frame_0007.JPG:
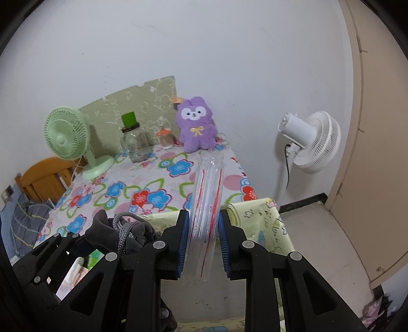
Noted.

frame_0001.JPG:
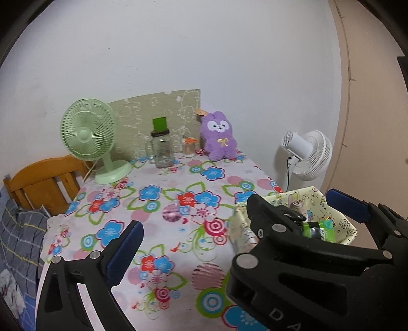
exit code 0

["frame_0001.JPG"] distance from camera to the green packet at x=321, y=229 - 186 mm
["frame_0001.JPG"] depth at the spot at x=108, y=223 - 344 mm
